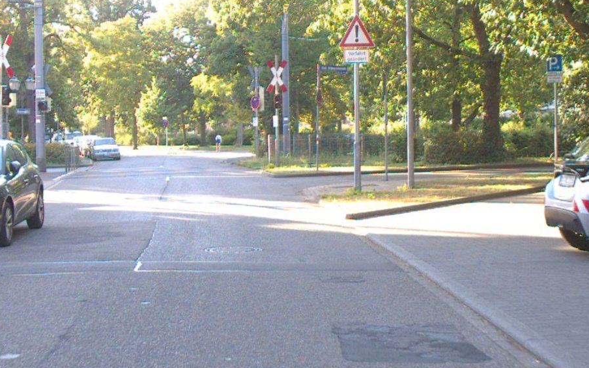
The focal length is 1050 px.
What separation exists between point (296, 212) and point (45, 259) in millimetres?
8255

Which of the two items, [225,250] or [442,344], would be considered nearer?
[442,344]

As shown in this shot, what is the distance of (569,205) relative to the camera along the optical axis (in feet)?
39.2

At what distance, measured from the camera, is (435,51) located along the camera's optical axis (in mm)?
43914

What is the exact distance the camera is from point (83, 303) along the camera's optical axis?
9616 millimetres

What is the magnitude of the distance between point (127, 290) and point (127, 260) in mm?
2470

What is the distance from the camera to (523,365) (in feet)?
23.5

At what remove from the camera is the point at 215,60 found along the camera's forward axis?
2252 inches

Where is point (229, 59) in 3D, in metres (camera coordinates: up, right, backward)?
(6.49, -3.54, -57.21)

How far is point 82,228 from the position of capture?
1739cm

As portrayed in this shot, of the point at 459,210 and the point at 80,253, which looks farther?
the point at 459,210

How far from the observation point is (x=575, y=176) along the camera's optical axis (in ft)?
39.7

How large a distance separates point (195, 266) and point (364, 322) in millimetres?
3879

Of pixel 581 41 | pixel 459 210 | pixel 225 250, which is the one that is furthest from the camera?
pixel 581 41

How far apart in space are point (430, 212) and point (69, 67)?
47.8 m

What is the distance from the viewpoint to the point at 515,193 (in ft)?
76.7

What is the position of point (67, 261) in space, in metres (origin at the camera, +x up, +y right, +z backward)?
(-0.89, -2.73, -12.68)

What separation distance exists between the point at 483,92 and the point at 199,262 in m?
26.5

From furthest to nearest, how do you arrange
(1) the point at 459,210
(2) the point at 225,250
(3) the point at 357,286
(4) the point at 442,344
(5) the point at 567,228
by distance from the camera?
(1) the point at 459,210
(2) the point at 225,250
(5) the point at 567,228
(3) the point at 357,286
(4) the point at 442,344

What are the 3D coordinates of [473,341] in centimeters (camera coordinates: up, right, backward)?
(-113, 134, -802)

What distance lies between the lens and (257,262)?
12.4 metres

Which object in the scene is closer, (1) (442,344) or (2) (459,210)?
(1) (442,344)

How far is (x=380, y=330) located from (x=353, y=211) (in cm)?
1078
